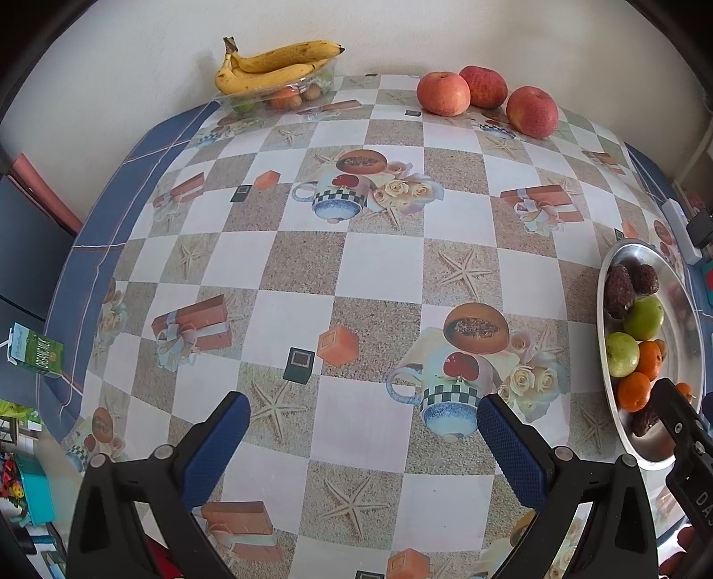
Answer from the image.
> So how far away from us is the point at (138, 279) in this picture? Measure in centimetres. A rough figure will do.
23 centimetres
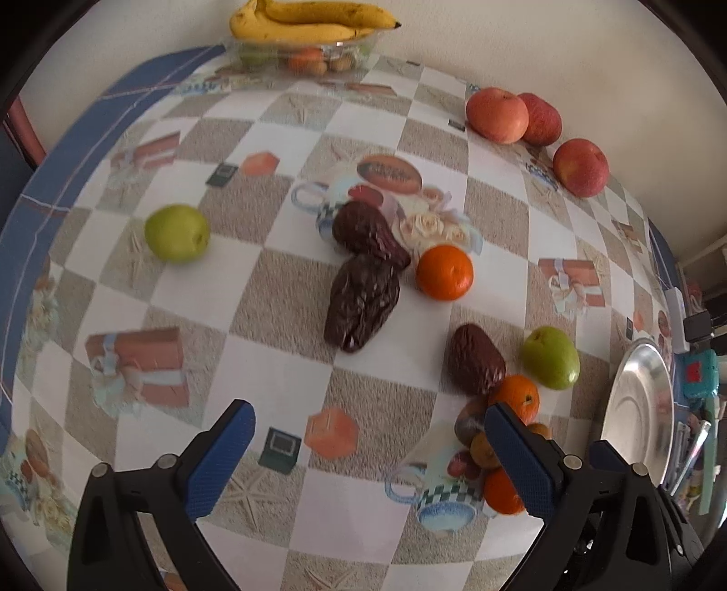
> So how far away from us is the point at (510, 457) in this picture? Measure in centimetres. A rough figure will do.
8 centimetres
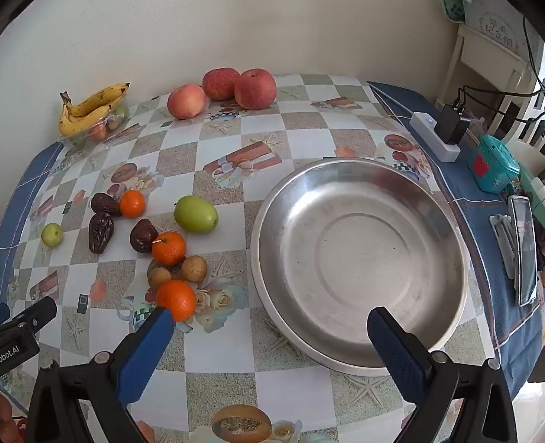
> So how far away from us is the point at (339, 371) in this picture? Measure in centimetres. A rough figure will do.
13 centimetres
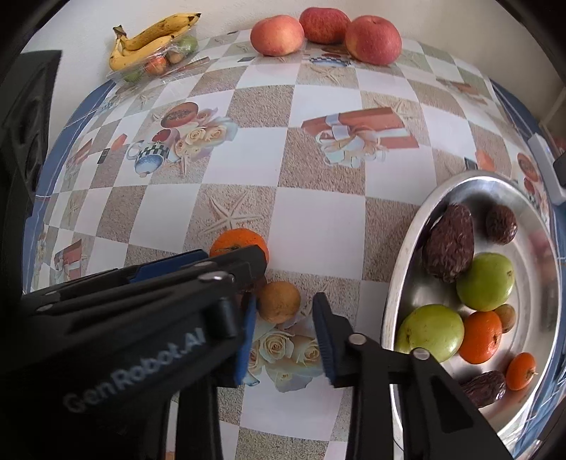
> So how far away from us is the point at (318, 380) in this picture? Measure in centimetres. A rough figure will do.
12 centimetres
